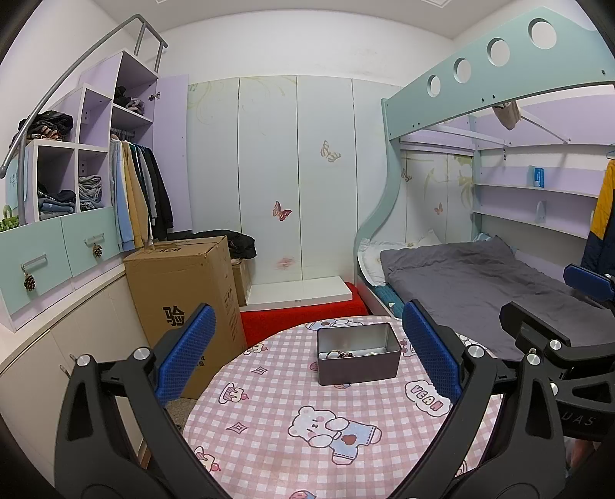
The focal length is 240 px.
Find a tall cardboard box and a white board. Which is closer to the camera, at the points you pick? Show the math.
Tall cardboard box: pixel (173, 276), depth ≈ 82.2 cm
White board: pixel (325, 115), depth ≈ 145.0 cm
Depths: 82.2 < 145.0
Closer to the camera: tall cardboard box
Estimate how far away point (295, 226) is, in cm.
157.6
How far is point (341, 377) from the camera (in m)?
0.351
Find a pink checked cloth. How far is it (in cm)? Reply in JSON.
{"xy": [272, 433], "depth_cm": 25.2}
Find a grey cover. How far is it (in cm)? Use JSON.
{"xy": [462, 283], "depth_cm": 105.8}
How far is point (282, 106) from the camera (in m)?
1.403
